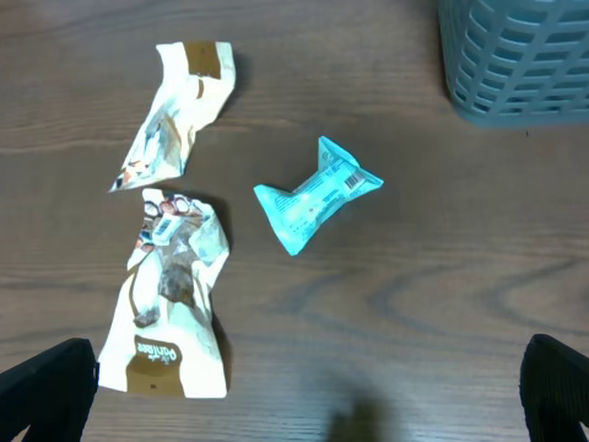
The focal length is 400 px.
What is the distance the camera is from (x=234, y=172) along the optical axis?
0.485 meters

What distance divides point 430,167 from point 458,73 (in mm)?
102

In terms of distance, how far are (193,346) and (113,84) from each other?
0.392 meters

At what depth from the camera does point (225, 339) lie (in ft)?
1.401

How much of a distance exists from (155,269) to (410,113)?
1.132ft

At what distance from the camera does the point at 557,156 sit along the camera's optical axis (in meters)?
0.434

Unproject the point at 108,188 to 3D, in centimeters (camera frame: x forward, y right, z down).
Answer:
(50.6, -23.9, -4.2)

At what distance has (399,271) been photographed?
0.422 meters

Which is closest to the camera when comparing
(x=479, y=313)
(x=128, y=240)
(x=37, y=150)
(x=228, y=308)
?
(x=479, y=313)

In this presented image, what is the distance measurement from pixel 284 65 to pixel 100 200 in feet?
0.968

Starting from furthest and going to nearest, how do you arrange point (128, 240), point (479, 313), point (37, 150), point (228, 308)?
point (37, 150)
point (128, 240)
point (228, 308)
point (479, 313)

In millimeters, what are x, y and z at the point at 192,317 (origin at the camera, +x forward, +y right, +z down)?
(400, -104, 97)

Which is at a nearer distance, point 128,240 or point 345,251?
point 345,251

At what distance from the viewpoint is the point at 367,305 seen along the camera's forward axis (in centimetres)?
41.6

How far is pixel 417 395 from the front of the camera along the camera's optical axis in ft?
1.262

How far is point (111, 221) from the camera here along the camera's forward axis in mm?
490

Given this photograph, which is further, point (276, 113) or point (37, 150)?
point (37, 150)

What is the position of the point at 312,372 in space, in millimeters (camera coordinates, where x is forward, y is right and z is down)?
(405, 18, 154)

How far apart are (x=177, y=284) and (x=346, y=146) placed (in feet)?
0.810

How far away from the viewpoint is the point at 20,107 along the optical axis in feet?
1.873

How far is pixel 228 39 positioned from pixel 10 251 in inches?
15.84

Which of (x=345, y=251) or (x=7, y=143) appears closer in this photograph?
(x=345, y=251)

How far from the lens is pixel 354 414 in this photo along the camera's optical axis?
0.388 meters
